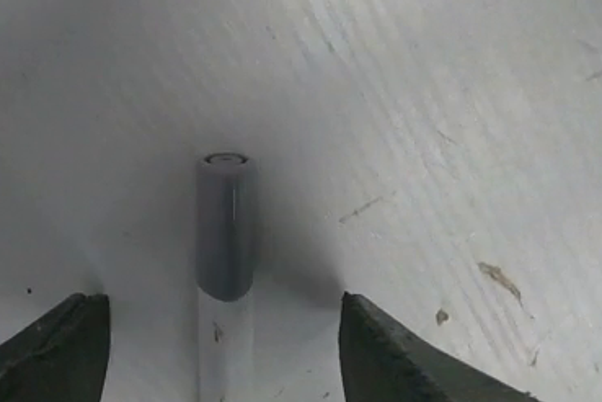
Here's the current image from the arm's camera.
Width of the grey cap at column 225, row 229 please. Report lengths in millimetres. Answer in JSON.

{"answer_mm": 13}

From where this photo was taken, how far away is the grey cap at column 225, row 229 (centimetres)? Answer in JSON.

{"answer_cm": 14}

